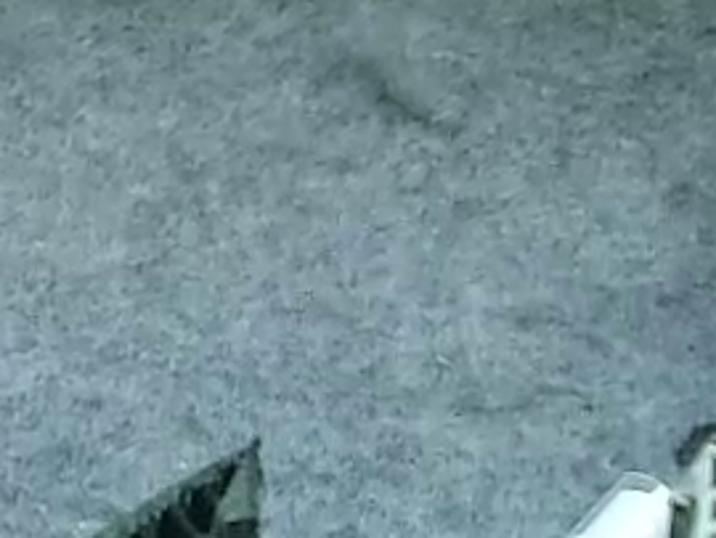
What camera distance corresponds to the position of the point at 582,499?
0.748 feet

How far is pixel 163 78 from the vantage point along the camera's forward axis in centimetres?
28.7

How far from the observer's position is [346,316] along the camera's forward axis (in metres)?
0.251

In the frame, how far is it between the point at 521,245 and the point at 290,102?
0.065m

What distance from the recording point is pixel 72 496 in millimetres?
236

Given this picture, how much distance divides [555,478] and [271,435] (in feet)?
0.184

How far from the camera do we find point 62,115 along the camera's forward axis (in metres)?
0.284

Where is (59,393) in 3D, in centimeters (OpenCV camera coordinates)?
(-6.3, 2.6, 24.8)

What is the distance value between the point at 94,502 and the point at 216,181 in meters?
0.078

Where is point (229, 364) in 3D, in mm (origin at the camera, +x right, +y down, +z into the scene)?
(-27, 20, 248)

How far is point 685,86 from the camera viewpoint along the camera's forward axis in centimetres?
27.3

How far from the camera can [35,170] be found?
0.909ft

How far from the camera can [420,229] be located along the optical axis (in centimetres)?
26.0

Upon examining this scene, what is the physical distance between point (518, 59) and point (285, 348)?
89 mm

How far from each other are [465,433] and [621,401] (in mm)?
31

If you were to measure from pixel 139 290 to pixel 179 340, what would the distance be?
0.016 m

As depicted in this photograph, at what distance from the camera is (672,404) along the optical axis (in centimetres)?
23.6

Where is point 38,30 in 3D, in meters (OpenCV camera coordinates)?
(-0.080, -0.060, 0.298)
